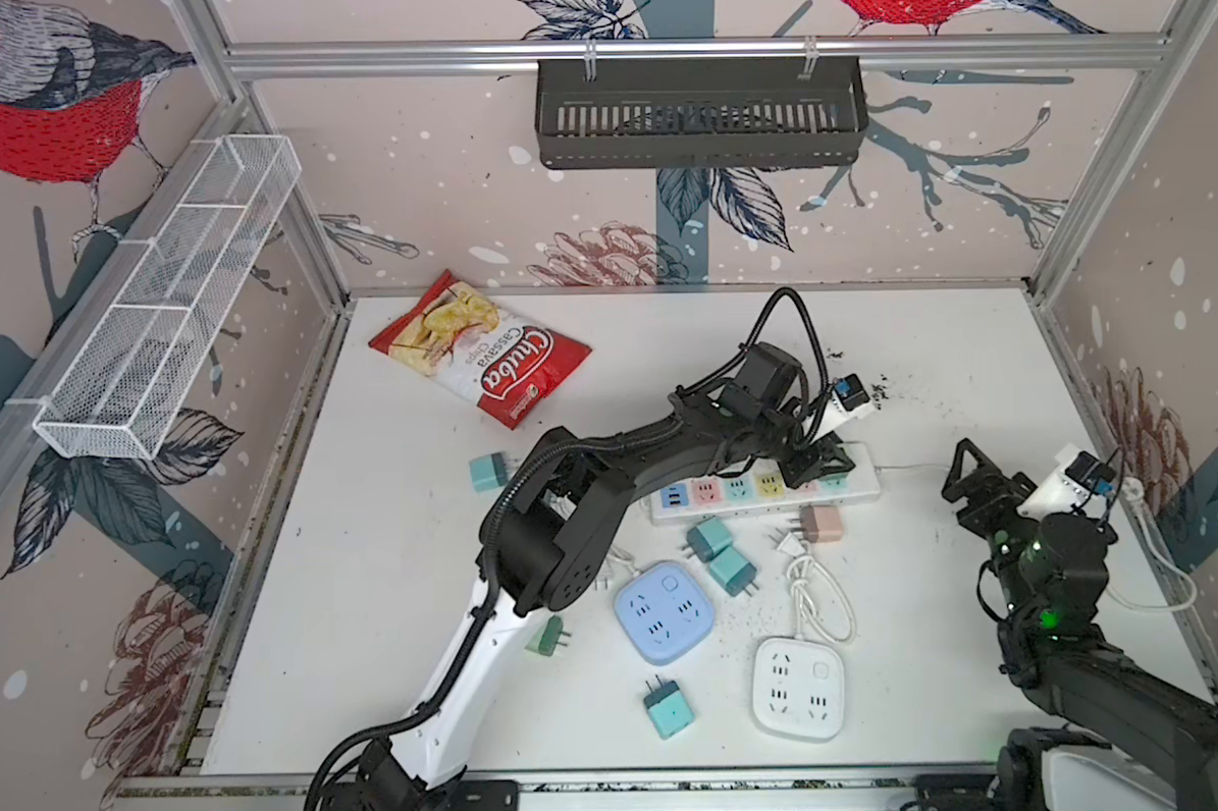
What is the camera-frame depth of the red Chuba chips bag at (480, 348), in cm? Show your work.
Edges: (455, 391), (504, 306)
True size ≈ 15.5 cm
Size in pixels = √((504 − 455)² + (391 − 306)²) = 98 px
Focal length ≈ 740 px
Distance = focal length × true size / size in pixels = 740 × 15.5 / 98 = 117.0 cm
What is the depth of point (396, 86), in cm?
100.6
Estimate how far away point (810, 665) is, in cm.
81.8
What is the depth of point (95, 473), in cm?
75.6
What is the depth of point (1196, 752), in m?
0.442
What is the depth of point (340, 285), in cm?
125.7
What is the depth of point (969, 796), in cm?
75.6
